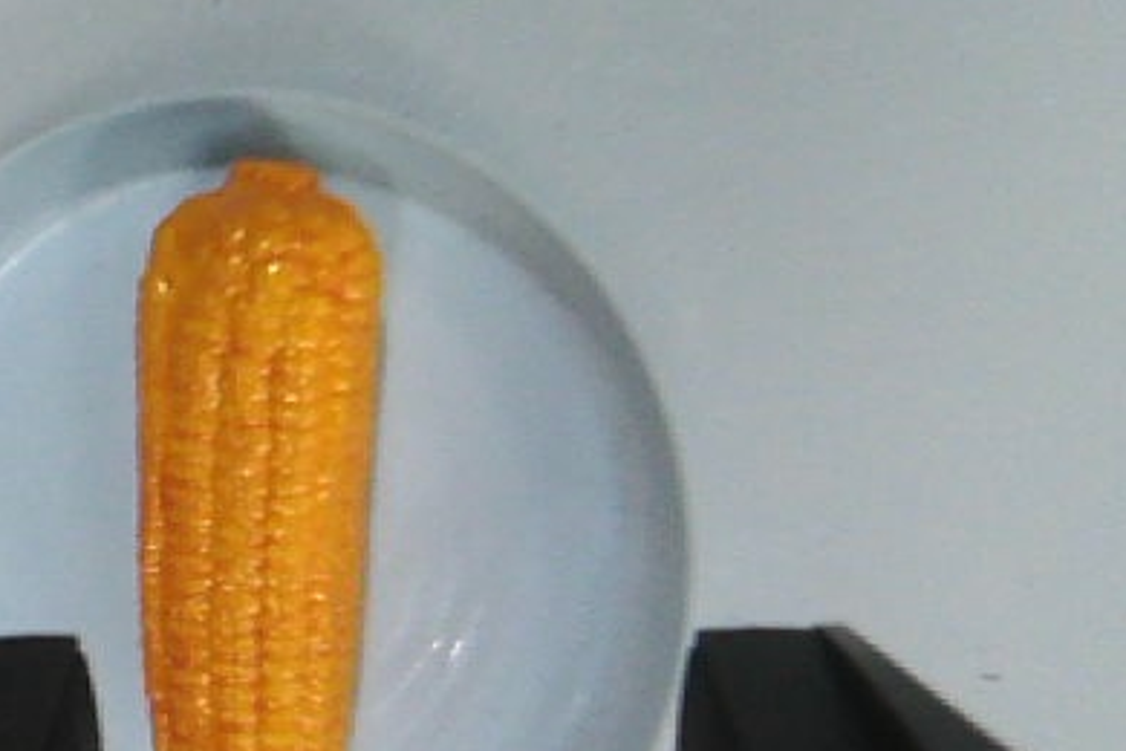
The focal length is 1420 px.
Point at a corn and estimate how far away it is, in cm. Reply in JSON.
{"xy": [264, 272], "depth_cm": 25.1}
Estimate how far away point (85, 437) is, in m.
0.30
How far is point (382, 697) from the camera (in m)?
0.29
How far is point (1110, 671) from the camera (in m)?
0.27
